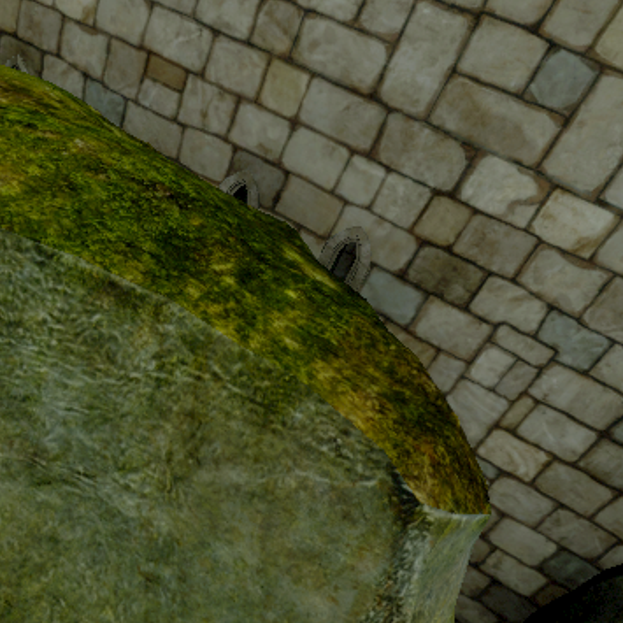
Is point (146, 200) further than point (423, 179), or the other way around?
point (423, 179)

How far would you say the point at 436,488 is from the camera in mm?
1544

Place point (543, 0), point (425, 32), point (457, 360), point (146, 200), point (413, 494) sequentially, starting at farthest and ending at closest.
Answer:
point (457, 360) → point (425, 32) → point (543, 0) → point (146, 200) → point (413, 494)

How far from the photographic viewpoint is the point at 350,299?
225cm

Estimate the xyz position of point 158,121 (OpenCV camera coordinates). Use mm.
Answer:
(-1228, -1522, 4234)

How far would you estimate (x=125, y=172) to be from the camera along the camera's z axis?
2005mm

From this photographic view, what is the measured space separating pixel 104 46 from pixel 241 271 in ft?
10.5

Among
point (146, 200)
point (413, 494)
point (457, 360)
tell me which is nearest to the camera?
point (413, 494)

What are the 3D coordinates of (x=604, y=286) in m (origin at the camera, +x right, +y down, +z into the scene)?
(1.82, -0.19, 3.89)

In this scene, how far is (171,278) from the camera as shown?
1.74 m

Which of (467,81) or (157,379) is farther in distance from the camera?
(467,81)

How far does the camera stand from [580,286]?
12.9ft

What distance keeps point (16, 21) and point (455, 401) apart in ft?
15.4

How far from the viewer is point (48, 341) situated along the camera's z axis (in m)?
1.65

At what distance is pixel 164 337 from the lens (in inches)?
64.8

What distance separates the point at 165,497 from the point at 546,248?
121 inches

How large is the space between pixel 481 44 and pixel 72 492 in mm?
3248

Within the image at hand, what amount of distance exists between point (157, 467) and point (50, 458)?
0.36 metres

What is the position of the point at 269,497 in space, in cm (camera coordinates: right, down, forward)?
(-13, 50, 160)

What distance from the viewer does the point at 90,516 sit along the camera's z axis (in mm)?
1727

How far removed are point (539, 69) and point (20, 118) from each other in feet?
9.51

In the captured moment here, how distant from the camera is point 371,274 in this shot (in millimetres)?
4339
